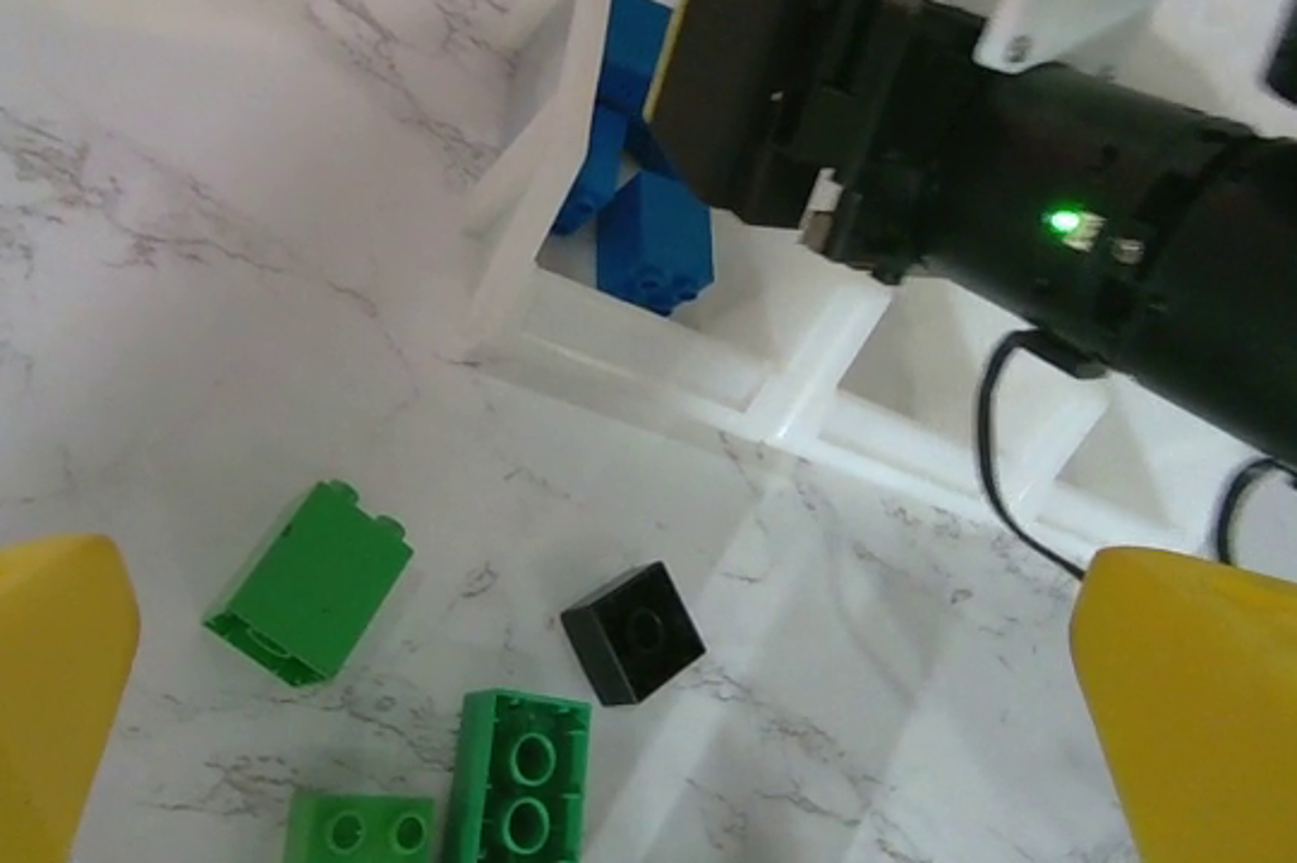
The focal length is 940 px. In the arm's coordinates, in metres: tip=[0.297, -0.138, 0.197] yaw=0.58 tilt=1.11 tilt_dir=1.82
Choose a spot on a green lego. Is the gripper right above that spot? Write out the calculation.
Green lego: pixel (339, 835)
Spot straight below the gripper: (194, 709)
Error right in the picture ≈ 0.035 m
Error up in the picture ≈ -0.027 m
Picture right, in the arm's axes = (cos(yaw), sin(yaw)) = (cos(0.58), sin(0.58)) = (0.836, 0.548)
Picture up, in the arm's axes = (-sin(yaw), cos(yaw)) = (-0.548, 0.836)
Move = error right · picture right + error up · picture up = 0.035 · (0.836, 0.548) + (-0.027) · (-0.548, 0.836) = (0.044, -0.003) m
Target = tip + move = (0.297, -0.138) + (0.044, -0.003) = (0.341, -0.141) m
Distance to move = √(0.044² + (-0.003)²) = 0.044 m
Lined up (within 0.02 m)? 0.044 ≥ 0.02, so no
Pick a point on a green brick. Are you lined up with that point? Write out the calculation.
Green brick: pixel (296, 614)
Spot straight below the gripper: (194, 709)
Error right in the picture ≈ 0.013 m
Error up in the picture ≈ 0.019 m
Picture right, in the arm's axes = (cos(yaw), sin(yaw)) = (cos(0.58), sin(0.58)) = (0.836, 0.548)
Picture up, in the arm's axes = (-sin(yaw), cos(yaw)) = (-0.548, 0.836)
Move = error right · picture right + error up · picture up = 0.013 · (0.836, 0.548) + 0.019 · (-0.548, 0.836) = (0.000, 0.023) m
Target = tip + move = (0.297, -0.138) + (0.000, 0.023) = (0.297, -0.115) m
Distance to move = √(0.000² + 0.023²) = 0.023 m
Lined up (within 0.02 m)? 0.023 ≥ 0.02, so no
